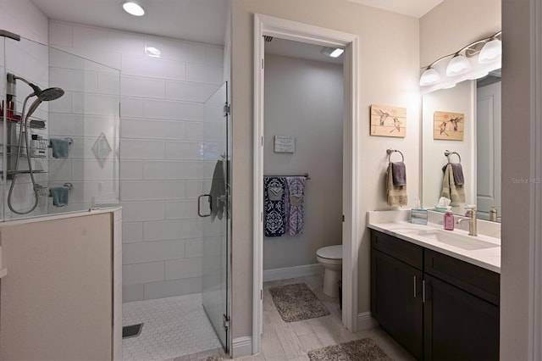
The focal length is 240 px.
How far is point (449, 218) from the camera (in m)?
1.776
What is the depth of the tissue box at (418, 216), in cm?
199.9
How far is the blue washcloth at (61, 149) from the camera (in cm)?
142.5
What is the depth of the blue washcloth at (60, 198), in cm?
139.0
